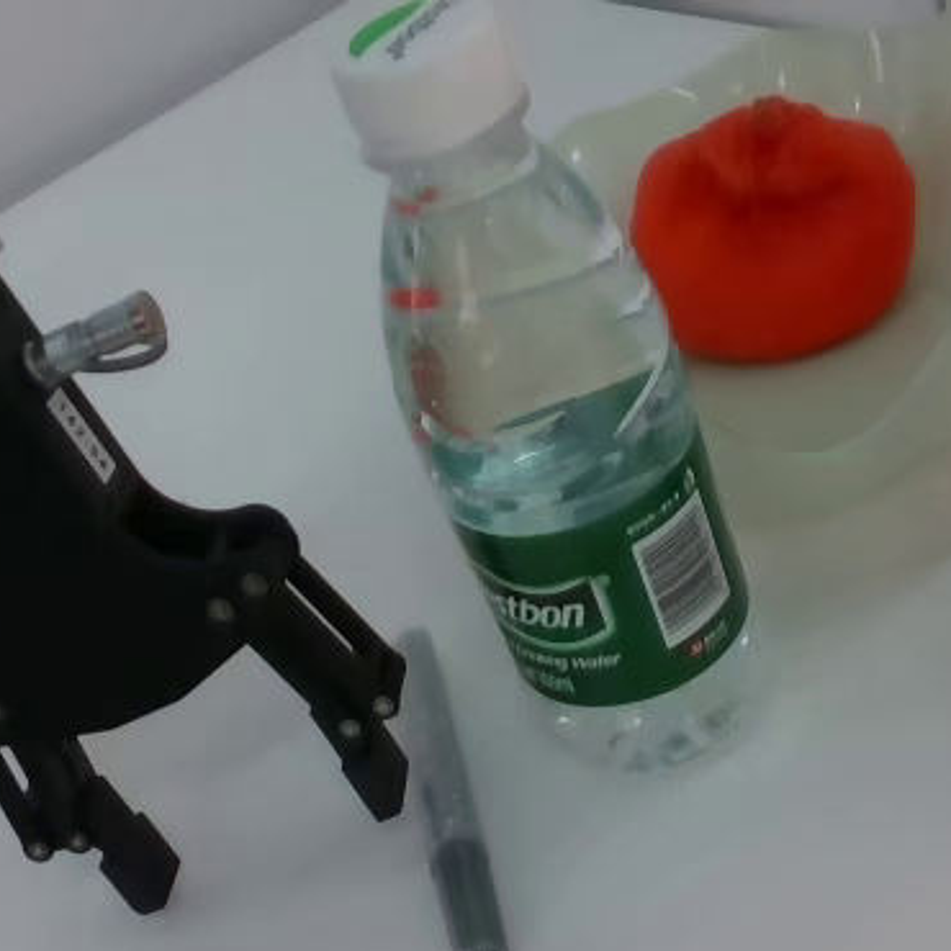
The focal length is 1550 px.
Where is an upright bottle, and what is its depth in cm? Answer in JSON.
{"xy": [569, 492], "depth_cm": 30.5}
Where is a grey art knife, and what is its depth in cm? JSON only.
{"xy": [448, 818], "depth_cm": 35.8}
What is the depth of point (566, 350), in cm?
29.3
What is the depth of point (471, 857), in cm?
34.8
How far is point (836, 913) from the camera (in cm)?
31.7
